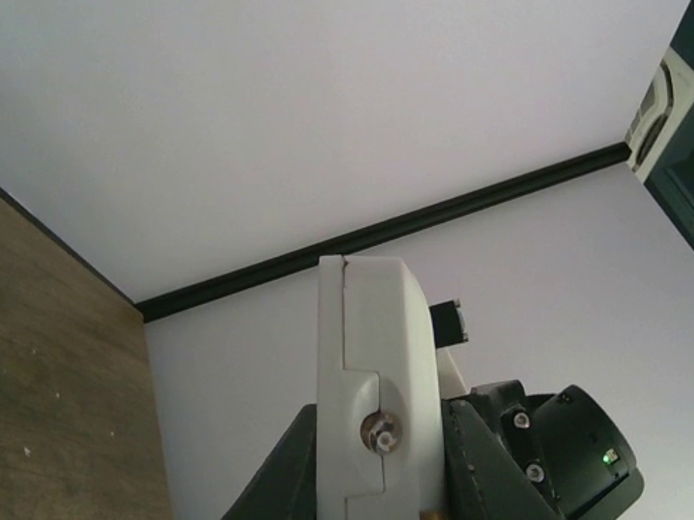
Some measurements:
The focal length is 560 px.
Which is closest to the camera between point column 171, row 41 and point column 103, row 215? Point column 171, row 41
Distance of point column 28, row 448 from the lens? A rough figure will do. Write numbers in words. Fifty-three centimetres
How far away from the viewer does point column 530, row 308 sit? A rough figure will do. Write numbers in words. Ninety-three centimetres
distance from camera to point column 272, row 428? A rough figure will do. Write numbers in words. Eighty-eight centimetres
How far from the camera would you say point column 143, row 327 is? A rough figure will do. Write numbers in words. Ninety-two centimetres
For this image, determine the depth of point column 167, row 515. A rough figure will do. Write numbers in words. Seventy-eight centimetres
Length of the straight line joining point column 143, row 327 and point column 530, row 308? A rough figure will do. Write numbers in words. Sixty-four centimetres
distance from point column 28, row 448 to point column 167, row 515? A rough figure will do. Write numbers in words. Thirty centimetres
